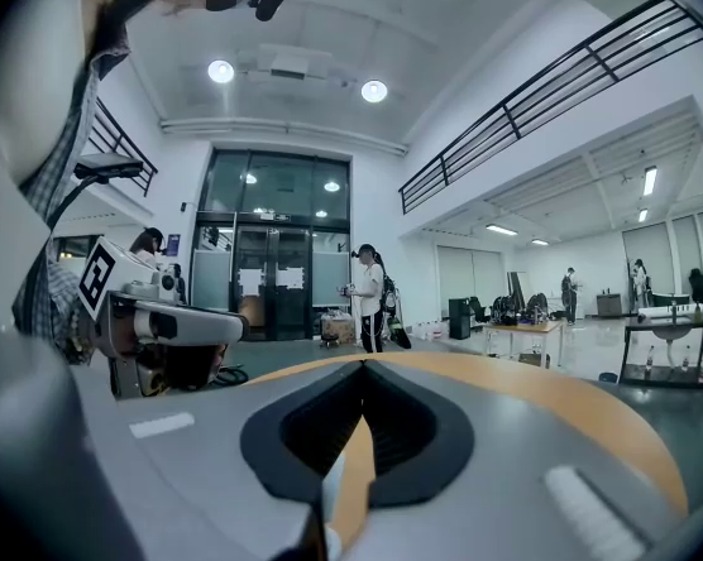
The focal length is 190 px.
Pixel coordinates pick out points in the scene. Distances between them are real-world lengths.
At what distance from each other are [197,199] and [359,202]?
10.348ft

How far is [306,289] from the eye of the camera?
3561mm

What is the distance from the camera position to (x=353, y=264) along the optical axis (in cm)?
356.8

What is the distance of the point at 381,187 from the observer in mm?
3680

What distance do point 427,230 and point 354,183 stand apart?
6.133ft

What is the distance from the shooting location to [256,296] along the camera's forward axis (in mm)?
3343

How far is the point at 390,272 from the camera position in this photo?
141.94 inches

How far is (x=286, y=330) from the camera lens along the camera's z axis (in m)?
3.430

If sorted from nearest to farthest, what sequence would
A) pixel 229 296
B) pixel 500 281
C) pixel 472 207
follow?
pixel 472 207 → pixel 229 296 → pixel 500 281

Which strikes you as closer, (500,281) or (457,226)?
(457,226)

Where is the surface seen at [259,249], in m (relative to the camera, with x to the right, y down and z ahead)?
(-1.715, -0.563, 3.390)

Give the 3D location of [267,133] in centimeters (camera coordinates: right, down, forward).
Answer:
(-176.1, -293.0, 311.3)

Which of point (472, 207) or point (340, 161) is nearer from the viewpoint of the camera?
point (472, 207)

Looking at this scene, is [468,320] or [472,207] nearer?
[472,207]

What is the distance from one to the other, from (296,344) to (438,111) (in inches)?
193.29

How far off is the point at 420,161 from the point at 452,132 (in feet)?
2.903

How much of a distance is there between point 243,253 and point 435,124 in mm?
4293

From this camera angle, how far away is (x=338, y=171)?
3.763 meters

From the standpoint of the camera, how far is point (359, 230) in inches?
139.13

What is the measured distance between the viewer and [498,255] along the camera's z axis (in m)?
4.527

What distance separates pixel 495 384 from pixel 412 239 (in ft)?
12.121

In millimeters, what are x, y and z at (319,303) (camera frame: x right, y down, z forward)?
(-612, 443, 3600)

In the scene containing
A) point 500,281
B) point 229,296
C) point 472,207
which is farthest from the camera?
point 500,281
